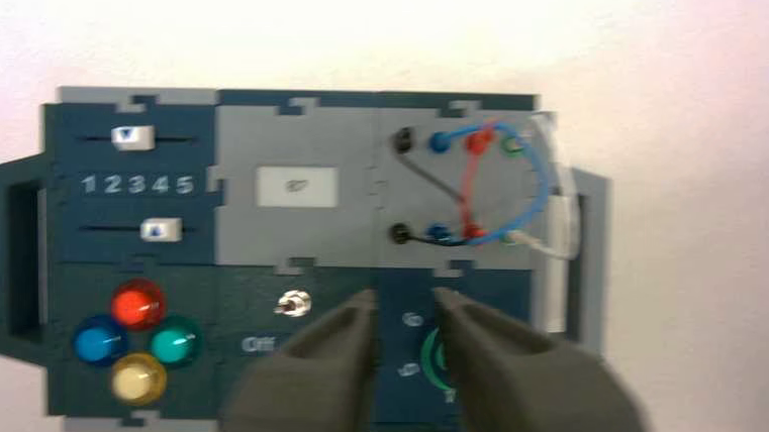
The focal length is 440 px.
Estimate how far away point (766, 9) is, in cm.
35.3
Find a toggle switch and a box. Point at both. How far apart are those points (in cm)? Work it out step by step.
Toggle switch: pixel (294, 305), depth ≈ 25.3 cm
Box: pixel (294, 137), depth ≈ 24.8 cm
Gap across the image ≈ 9.6 cm
Depth gap = 25.3 - 24.8 = 0.5 cm
Total distance = √(gap across the image² + depth gap²) = √(9.6² + 0.5²) = 9.6 cm
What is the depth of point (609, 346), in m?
0.371
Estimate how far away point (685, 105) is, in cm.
35.7
